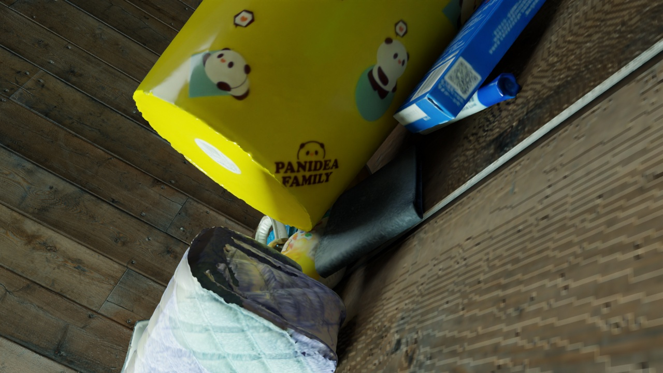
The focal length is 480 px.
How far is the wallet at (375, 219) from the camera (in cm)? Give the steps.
Edge pixels: (315, 256), (421, 182)
Physical size ~ 10.8 cm
Apparent size = sqrt((421 - 315)**2 + (256 - 182)**2) = 129 px
Distance from the camera = focal length * physical size / apparent size = 480 * 10.8 / 129 = 40.2 cm
